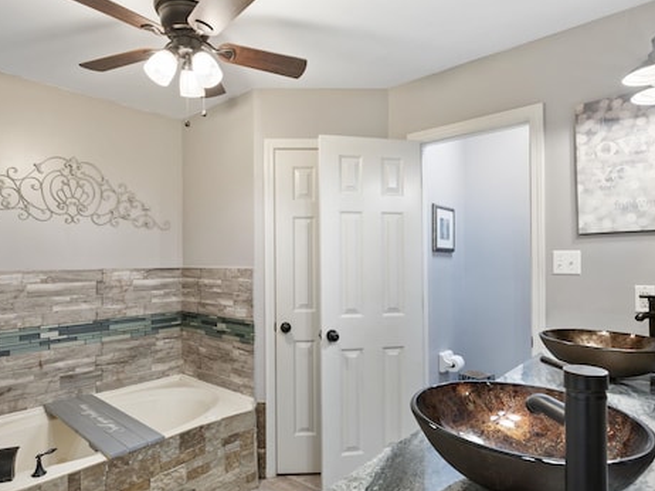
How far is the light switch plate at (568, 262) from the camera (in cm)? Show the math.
Edge pixels: (552, 262), (581, 262)
True span ≈ 14.0 cm
Span in the image = 581 - 552 = 29 px
Focal length ≈ 420 px
Depth = focal length · true span / span in the image = 420 · 14.0 / 29 = 202.8 cm
